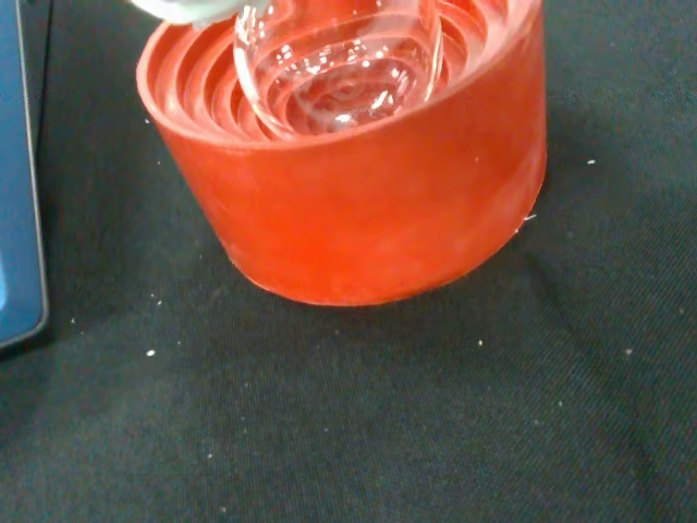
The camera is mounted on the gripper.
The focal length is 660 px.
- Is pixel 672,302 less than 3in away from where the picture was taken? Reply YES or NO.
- NO
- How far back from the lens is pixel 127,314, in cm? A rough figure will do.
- 17cm
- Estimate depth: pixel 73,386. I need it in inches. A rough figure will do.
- 6in
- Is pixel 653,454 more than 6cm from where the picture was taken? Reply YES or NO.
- YES
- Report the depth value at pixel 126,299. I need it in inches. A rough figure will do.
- 7in
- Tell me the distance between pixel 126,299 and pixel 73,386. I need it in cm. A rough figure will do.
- 3cm
